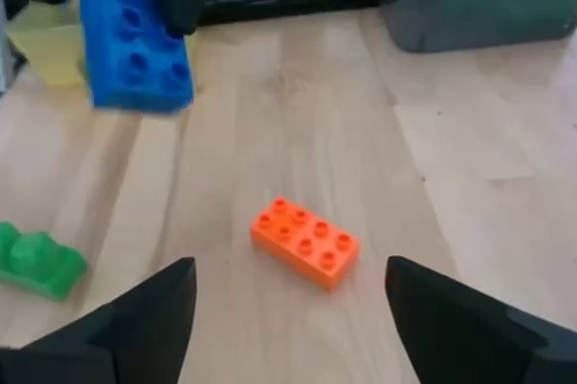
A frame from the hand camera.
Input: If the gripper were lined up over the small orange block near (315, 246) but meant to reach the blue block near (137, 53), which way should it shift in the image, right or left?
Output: left
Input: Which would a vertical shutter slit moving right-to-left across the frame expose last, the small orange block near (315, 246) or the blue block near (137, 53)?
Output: the blue block
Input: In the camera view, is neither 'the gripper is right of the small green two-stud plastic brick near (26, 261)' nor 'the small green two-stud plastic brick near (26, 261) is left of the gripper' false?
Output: yes
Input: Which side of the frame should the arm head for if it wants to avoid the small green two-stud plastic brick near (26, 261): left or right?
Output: right
